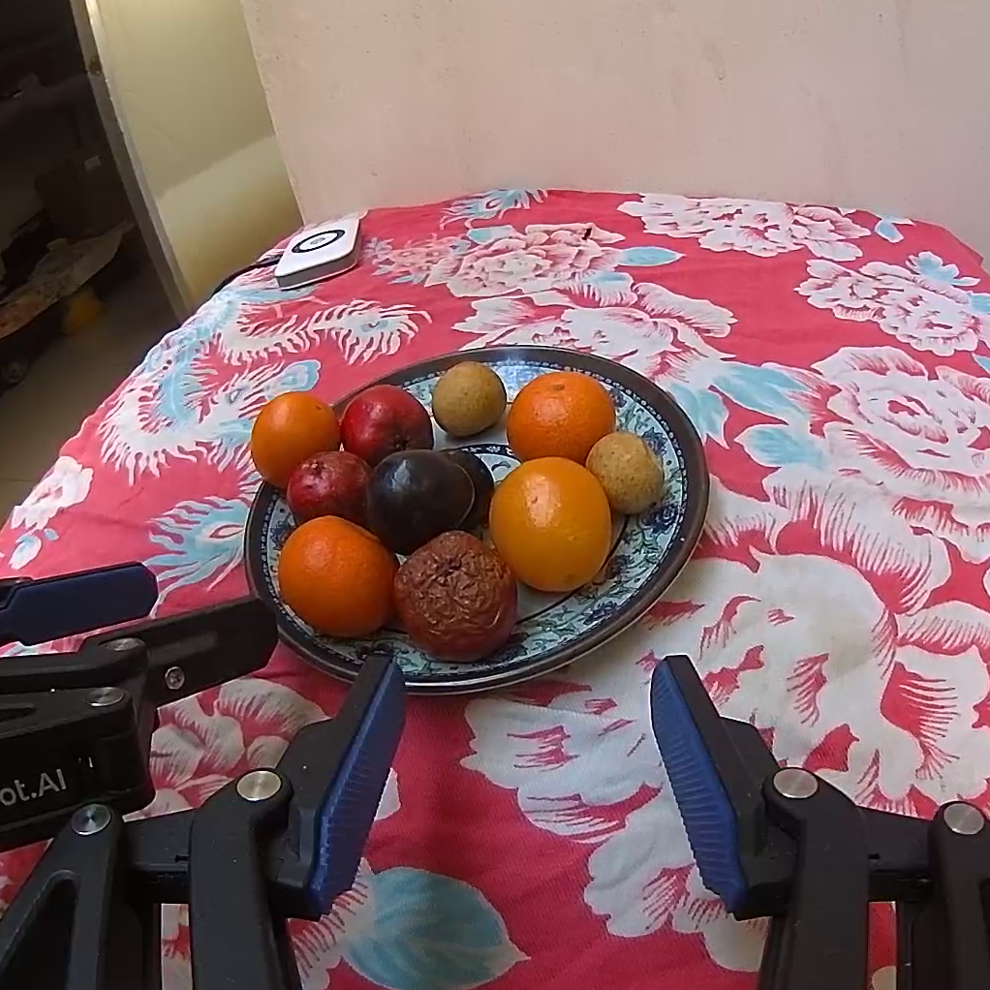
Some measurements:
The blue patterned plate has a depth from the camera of 7.1 inches.
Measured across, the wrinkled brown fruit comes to 1.2 inches.
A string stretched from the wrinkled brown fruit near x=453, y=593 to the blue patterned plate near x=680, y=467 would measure 3.3 inches.
